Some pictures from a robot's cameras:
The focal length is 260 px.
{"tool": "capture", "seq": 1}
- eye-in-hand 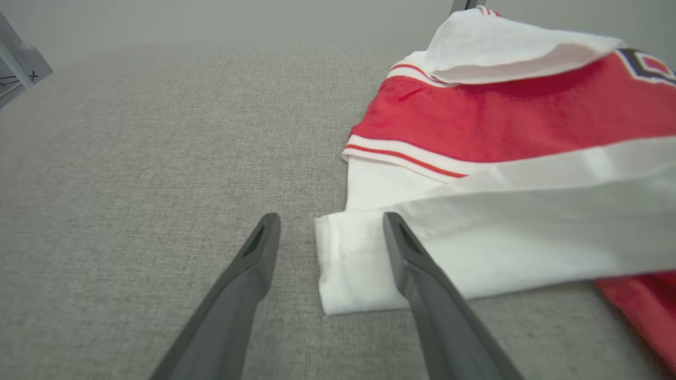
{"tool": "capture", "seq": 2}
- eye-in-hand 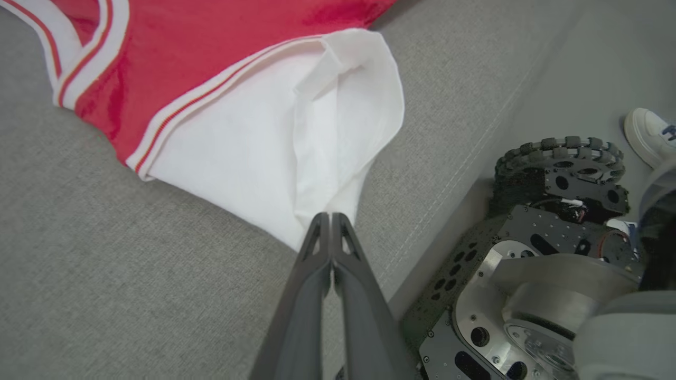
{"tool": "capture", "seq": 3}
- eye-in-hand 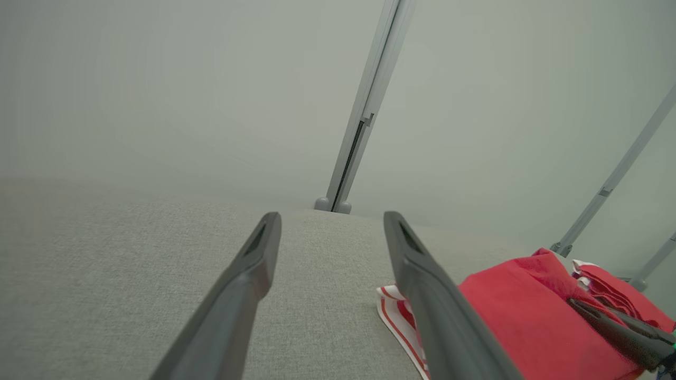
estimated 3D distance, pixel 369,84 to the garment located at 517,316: 57 cm.
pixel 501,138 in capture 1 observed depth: 14 cm.
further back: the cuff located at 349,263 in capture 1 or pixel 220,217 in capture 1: Pixel 220,217 in capture 1.
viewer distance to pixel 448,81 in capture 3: 66 cm.
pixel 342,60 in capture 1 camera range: 24 cm.
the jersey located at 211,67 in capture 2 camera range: 16 cm.
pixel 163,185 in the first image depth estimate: 13 cm.
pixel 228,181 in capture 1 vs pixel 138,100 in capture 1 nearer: Pixel 228,181 in capture 1.
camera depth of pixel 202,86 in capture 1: 20 cm.
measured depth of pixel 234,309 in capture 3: 6 cm.
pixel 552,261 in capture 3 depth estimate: 28 cm.
